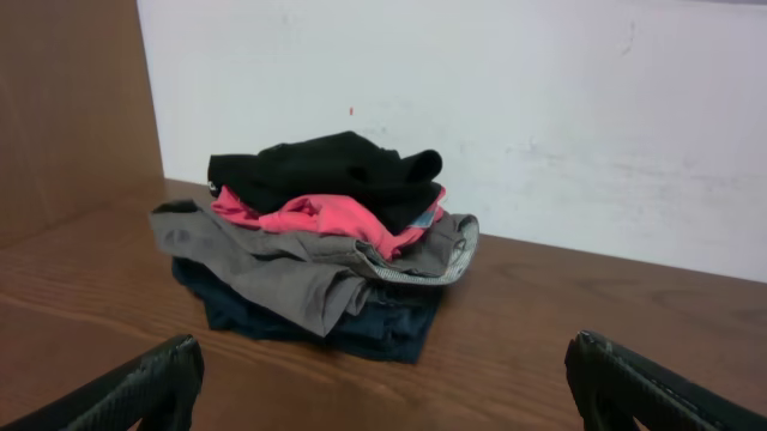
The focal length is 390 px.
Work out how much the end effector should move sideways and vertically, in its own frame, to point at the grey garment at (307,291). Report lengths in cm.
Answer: In the gripper's own frame, pointing the fingers straight at the grey garment at (307,291) calls for a shift of 6 cm to the left and 11 cm down.
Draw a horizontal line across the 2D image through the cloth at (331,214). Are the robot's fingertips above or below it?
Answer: The robot's fingertips appear below the cloth at (331,214) in the 2D image.
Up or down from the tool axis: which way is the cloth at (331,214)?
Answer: To aim directly at the cloth at (331,214), the end effector must shift, in its own frame, down.
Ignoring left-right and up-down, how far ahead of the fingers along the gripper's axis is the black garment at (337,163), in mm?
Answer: 277 mm from the fingertips.
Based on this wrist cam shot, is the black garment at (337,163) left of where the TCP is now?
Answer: Yes.
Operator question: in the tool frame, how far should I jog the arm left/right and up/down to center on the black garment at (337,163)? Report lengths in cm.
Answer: Move the gripper 5 cm to the left and 4 cm down.
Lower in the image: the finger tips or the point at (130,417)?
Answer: In the image, the point at (130,417) appears lower than the finger tips.
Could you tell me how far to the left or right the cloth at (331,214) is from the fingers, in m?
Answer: Close to 0.04 m to the left.
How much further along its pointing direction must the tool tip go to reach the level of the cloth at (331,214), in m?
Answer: Roughly 0.20 m.
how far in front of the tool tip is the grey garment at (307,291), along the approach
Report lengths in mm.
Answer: 167 mm forward.
